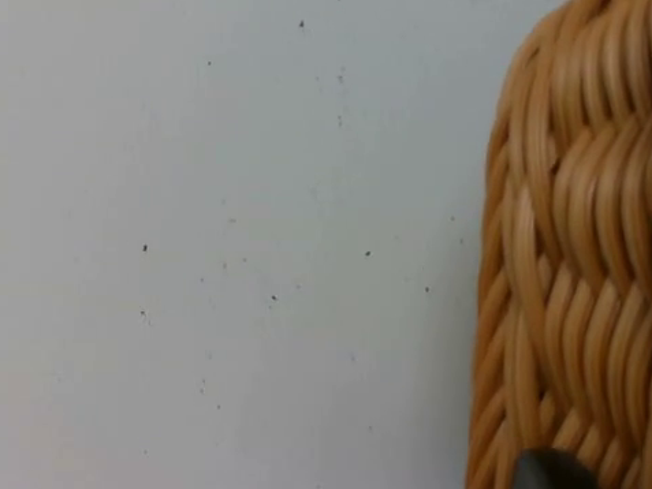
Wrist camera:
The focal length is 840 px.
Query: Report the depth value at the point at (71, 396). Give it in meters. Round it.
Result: It's roughly 0.18 m from the lens.
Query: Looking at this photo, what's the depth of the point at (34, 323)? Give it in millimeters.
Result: Estimated at 178 mm.
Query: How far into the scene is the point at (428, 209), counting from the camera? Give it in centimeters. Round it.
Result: It's about 23 cm away.
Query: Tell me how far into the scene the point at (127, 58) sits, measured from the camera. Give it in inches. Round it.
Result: Close to 7 in.
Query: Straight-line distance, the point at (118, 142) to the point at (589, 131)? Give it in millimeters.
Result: Estimated: 104 mm.
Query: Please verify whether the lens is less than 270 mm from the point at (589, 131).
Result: Yes
